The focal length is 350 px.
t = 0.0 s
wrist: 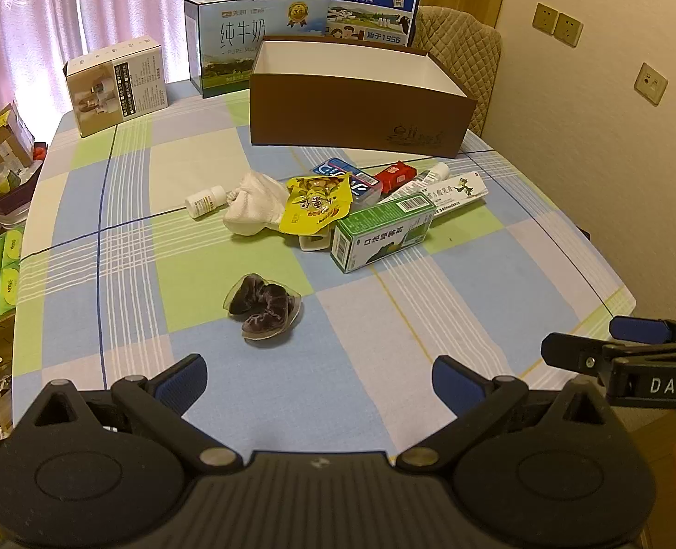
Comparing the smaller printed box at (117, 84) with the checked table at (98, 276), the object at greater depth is the smaller printed box.
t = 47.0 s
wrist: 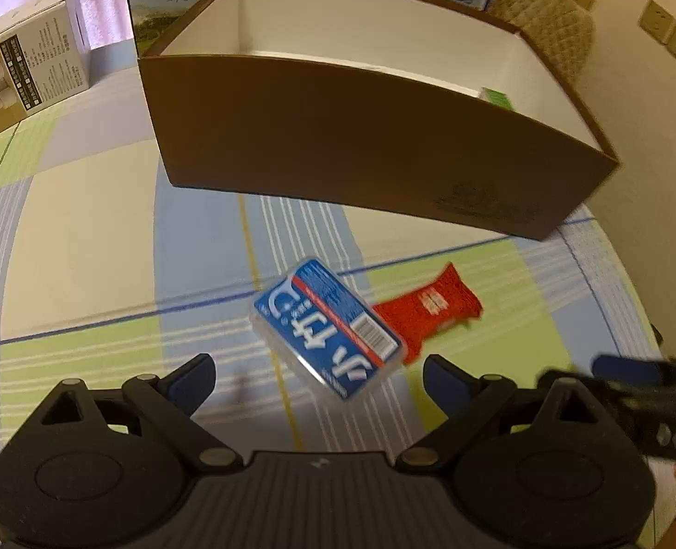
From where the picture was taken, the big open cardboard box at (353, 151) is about 215 millimetres away.
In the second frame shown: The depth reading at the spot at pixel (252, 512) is 45 millimetres.
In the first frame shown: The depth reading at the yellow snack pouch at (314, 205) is 357 millimetres.
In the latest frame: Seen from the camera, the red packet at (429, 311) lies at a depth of 211 millimetres.
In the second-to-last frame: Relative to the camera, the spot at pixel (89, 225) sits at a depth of 363 millimetres.
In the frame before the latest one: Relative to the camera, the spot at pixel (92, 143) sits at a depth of 478 millimetres.
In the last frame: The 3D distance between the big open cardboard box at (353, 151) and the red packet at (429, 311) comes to 113 millimetres.
